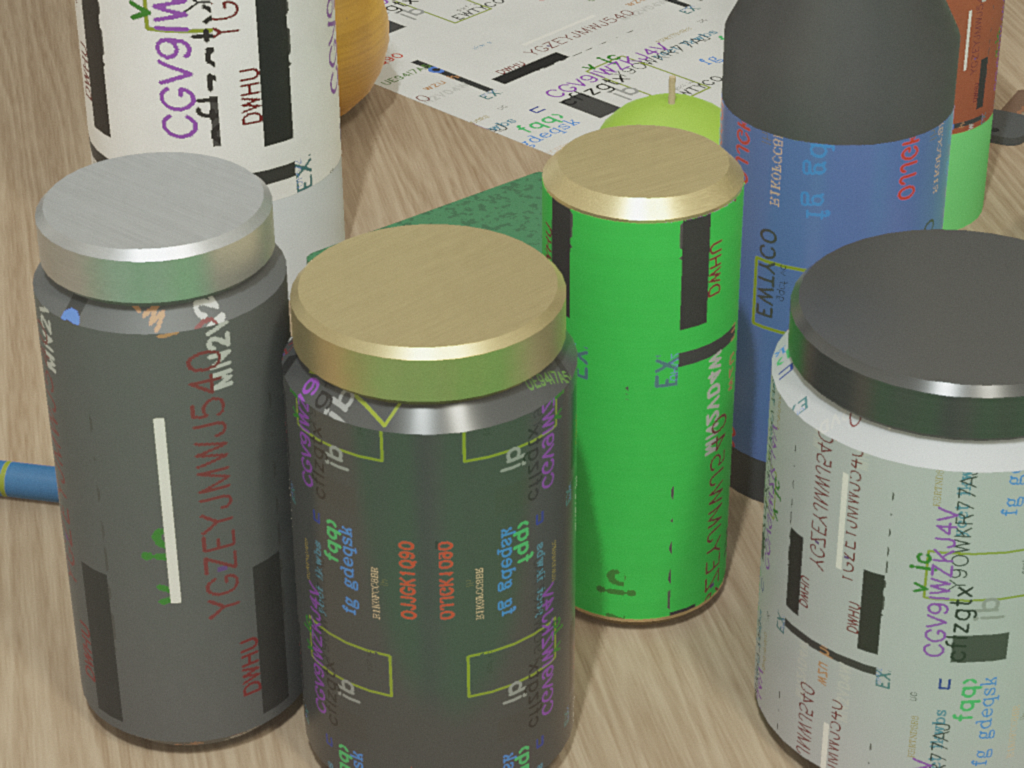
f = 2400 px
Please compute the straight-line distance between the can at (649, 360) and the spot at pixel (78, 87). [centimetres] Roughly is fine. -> 45
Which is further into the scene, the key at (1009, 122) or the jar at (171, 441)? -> key
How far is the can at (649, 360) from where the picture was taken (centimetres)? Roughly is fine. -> 63
